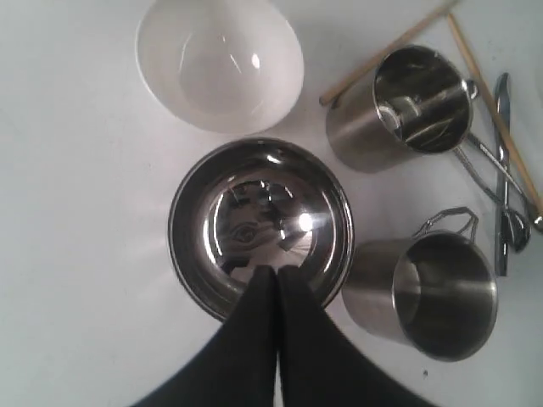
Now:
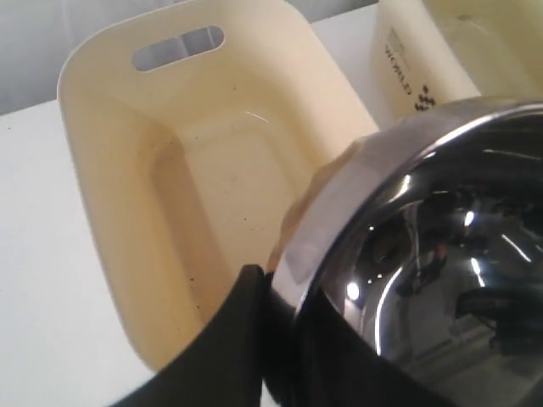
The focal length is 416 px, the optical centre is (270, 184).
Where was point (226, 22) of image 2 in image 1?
out of view
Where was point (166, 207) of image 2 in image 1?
out of view
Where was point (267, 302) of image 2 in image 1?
on the gripper
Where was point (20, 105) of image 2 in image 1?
out of view
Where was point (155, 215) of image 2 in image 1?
out of view
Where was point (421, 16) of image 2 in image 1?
out of view
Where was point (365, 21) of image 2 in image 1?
out of view
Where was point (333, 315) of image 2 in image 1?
on the gripper
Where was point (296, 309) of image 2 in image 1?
on the gripper
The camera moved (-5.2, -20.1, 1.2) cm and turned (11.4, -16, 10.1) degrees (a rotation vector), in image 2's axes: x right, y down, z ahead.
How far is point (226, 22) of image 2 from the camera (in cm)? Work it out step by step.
In image 1: out of view, so can't triangulate
Estimated depth ~ 33.9 cm
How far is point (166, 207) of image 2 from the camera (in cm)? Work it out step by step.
In image 1: out of view, so can't triangulate
Estimated depth ~ 39.0 cm
